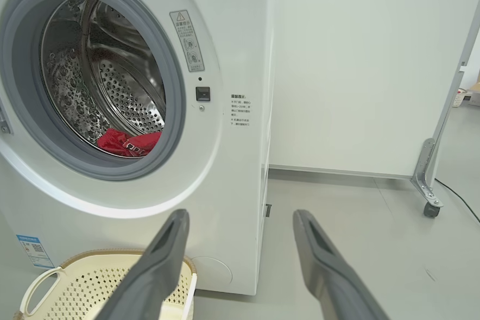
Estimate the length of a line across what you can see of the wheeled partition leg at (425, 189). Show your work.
True size ≈ 23.7 cm
Edge pixels: (421, 150), (429, 217)
Apparent size = √((429 − 421)² + (217 − 150)²) = 67 px
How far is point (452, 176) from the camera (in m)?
1.111
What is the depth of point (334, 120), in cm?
92.2
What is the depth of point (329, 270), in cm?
7.3
